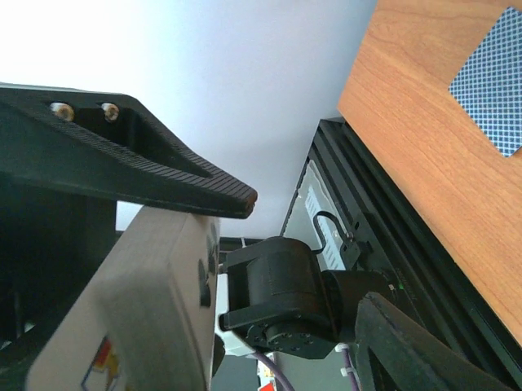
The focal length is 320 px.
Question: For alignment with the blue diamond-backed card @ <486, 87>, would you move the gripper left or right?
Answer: right

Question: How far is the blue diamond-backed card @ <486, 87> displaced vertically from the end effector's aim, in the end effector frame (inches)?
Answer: 1.7 in up

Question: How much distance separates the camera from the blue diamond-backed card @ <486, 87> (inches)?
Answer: 8.5 in

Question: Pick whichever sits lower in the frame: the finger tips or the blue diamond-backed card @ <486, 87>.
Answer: the finger tips

